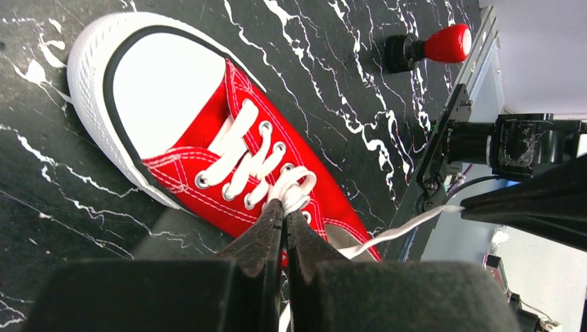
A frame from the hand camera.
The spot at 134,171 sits 0.135m from the camera.
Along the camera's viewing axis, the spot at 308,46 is 0.247m out.
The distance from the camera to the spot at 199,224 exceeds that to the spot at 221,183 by 0.043m.
